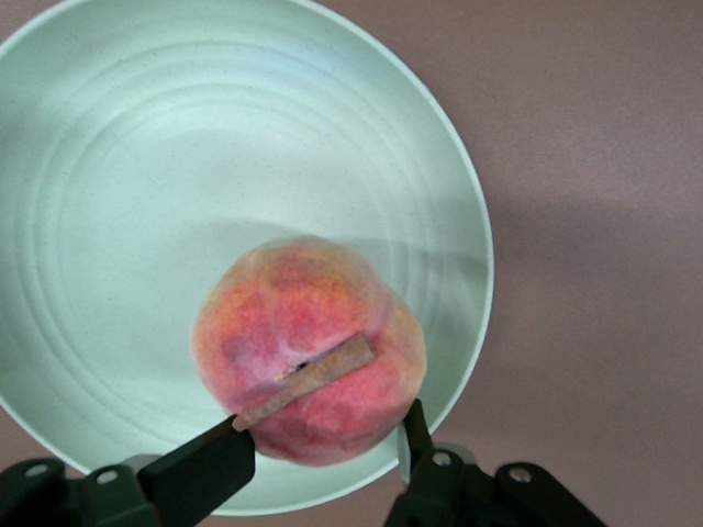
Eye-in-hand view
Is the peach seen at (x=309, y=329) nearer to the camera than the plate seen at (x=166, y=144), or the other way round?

peach

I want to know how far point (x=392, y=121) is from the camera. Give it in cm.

16.9

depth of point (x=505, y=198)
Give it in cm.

18.6

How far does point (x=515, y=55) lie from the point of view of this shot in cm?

17.2

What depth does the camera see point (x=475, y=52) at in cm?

17.1

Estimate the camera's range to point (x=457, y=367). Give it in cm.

18.8

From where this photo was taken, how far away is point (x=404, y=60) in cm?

17.4

